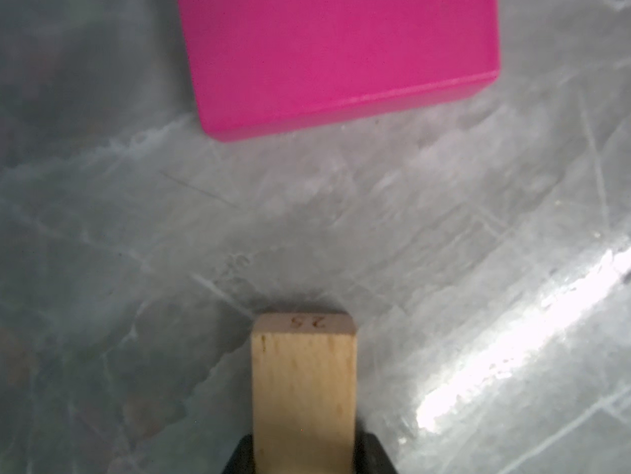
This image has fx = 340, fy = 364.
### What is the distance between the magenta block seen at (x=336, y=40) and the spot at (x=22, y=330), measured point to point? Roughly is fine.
The straight-line distance between the magenta block seen at (x=336, y=40) and the spot at (x=22, y=330) is 11 centimeters.

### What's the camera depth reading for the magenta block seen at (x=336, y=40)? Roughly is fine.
The camera depth at the magenta block seen at (x=336, y=40) is 7 centimeters.

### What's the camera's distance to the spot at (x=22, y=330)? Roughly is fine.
By my estimate, the spot at (x=22, y=330) is 9 centimeters from the camera.

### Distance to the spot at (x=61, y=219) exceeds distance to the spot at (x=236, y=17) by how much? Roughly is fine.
The range offset of the spot at (x=61, y=219) beyond the spot at (x=236, y=17) is 2 centimeters.

